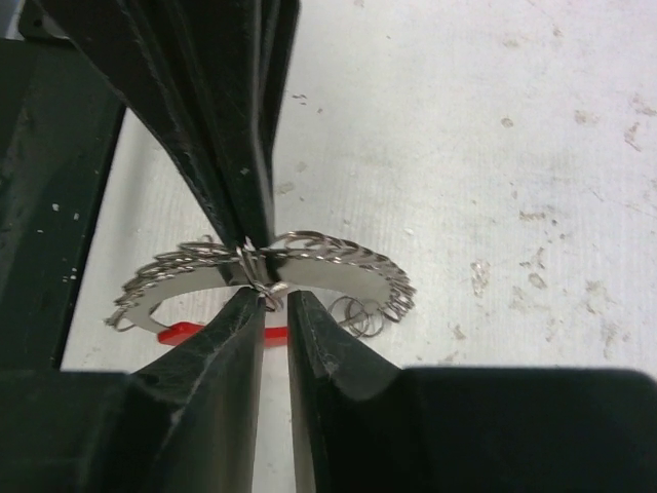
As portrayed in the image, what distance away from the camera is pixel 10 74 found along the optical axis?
26.8cm

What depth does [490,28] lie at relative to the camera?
307 mm

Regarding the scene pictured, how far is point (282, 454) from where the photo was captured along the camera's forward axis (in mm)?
231

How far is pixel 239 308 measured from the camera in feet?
0.394

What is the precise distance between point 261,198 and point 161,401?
0.080 metres

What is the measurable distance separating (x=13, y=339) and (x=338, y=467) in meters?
0.248

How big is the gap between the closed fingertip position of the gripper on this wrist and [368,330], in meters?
0.114

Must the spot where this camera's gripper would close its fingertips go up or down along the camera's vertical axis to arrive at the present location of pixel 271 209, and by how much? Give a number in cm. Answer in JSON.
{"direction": "up", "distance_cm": 2.9}

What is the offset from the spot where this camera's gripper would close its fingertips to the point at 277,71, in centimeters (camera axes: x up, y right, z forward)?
(6.9, 0.3, -1.9)

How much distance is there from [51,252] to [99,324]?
0.173ft

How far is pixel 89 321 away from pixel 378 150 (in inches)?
7.77

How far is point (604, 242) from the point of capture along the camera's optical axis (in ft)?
0.902

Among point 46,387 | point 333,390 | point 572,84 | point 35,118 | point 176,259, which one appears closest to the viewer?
point 46,387

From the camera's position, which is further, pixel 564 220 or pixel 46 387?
pixel 564 220

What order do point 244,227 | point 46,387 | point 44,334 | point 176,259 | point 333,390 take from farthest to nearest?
point 44,334 → point 176,259 → point 244,227 → point 333,390 → point 46,387

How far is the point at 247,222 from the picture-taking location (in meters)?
0.123

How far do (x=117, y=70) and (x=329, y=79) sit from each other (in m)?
0.216

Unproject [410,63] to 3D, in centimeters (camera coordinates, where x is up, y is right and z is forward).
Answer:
(11.9, 5.2, 29.5)

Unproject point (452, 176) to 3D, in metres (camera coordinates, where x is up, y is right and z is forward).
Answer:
(0.042, 0.074, 0.278)

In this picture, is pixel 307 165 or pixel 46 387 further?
pixel 307 165

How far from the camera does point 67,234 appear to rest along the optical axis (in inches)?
9.82

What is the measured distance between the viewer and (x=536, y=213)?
27.6 cm

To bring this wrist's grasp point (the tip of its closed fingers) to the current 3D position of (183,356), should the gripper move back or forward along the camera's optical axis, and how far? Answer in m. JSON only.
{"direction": "back", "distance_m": 0.063}

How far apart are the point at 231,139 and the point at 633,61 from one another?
31.6 centimetres

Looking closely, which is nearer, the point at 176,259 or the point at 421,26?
the point at 176,259

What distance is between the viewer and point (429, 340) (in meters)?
0.253

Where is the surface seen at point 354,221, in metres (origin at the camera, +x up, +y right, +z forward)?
(0.015, 0.015, 0.266)
